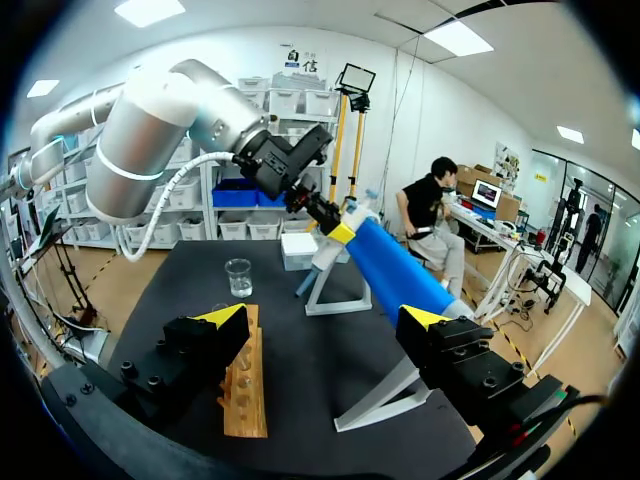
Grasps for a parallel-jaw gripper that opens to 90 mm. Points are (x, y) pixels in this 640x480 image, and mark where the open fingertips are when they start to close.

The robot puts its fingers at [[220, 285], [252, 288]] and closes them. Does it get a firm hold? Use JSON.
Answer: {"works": false, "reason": "slips"}

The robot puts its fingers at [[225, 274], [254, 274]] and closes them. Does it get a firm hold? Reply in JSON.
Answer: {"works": true}

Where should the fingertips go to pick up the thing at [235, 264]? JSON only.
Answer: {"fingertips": [[223, 277], [255, 273]]}

